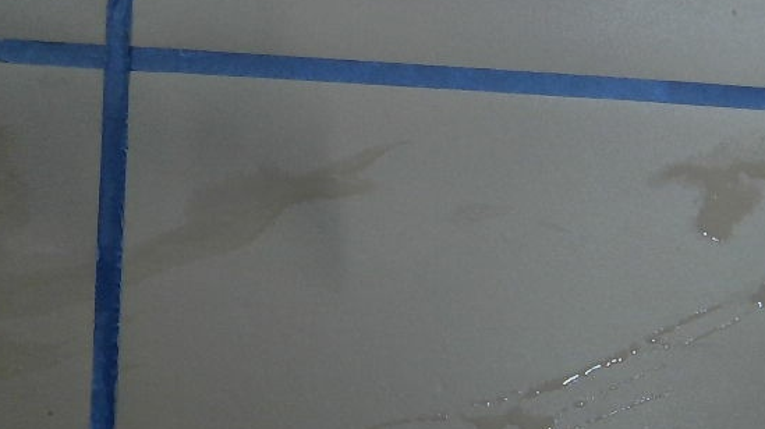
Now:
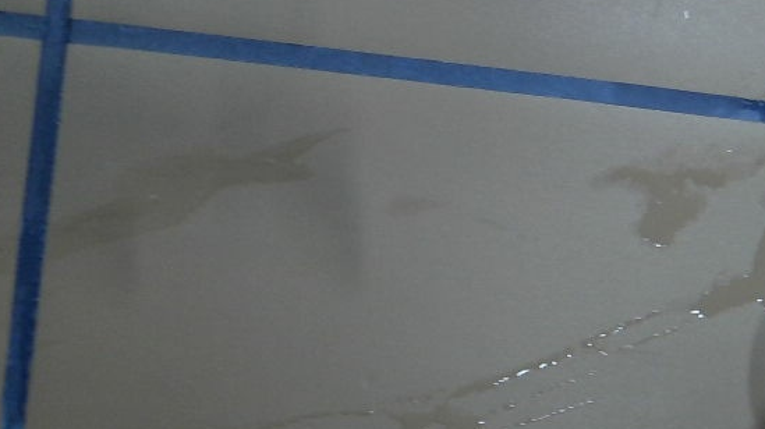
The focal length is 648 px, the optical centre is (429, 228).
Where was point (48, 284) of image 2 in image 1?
[126, 310]
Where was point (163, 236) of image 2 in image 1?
[235, 256]
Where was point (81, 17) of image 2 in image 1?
[141, 44]
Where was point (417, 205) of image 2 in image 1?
[480, 212]
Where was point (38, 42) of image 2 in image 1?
[100, 71]
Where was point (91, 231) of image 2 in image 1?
[165, 256]
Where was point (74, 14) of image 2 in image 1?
[134, 42]
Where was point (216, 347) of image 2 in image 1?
[293, 362]
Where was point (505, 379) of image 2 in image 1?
[573, 378]
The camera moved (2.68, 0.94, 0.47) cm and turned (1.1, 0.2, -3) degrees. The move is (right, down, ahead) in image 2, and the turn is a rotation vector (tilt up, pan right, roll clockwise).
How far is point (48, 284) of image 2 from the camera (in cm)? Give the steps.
In image 1: (126, 310)
Lens distortion: small
With the camera's turn undone = (126, 310) rotated by (-1.1, -0.2, 3) degrees = (118, 307)
Disparity in x = 118 - 48 = 70 px
Pixels from centre = 118 - 429 = -311 px
Depth = (focal length * move right - pixels from centre * move ahead) / disparity = (648 * 2.68 - (-311) * 0.47) / 70 = (1736.64 - (-146.17)) / 70 = 1882.81 / 70 = 26.9 cm
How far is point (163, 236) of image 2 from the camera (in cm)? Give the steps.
In image 1: (235, 256)
Lens distortion: small
With the camera's turn undone = (235, 256) rotated by (-1.1, -0.2, 3) degrees = (231, 258)
Disparity in x = 231 - 163 = 68 px
Pixels from centre = 231 - 429 = -198 px
Depth = (focal length * move right - pixels from centre * move ahead) / disparity = (648 * 2.68 - (-198) * 0.47) / 68 = (1736.64 - (-93.06)) / 68 = 1829.7 / 68 = 26.9 cm
